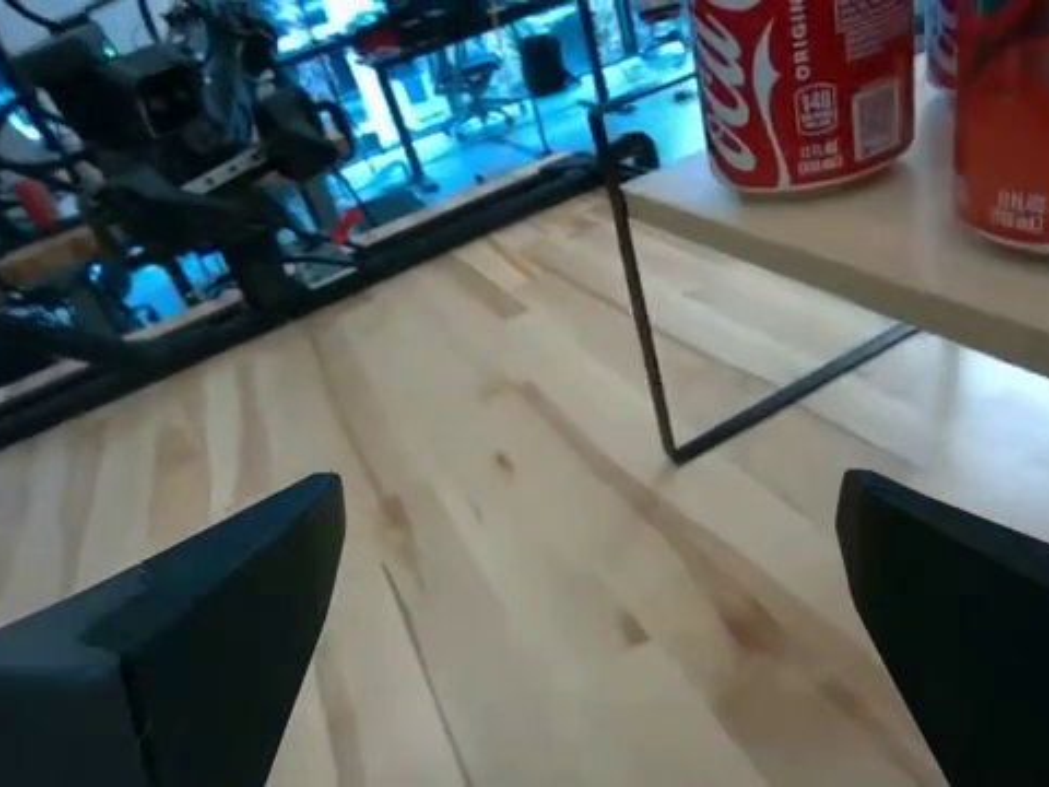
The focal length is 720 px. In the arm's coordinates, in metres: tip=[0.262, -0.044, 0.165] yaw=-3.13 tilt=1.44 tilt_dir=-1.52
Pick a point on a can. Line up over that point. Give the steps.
Can: at (805, 62)
Going straight down, the gripper lands: below the picture
Error right in the picture ≈ 0.080 m
Error up in the picture ≈ 0.137 m
Picture right, in the arm's axes = (cos(yaw), sin(yaw)) = (cos(-3.13), sin(-3.13)) = (-1.000, -0.012)
Picture up, in the arm's axes = (-sin(yaw), cos(yaw)) = (0.012, -1.000)
Move = error right × picture right + error up × picture up = 0.080 × (-1.000, -0.012) + 0.137 × (0.012, -1.000) = (-0.078, -0.138) m
New position = tip + move = (0.262, -0.044) + (-0.078, -0.138) = (0.184, -0.182) m
Distance to move = √((-0.078)² + (-0.138)²) = 0.159 m
Lined up before the move (within 0.02 m)? 0.159 ≥ 0.02, so no
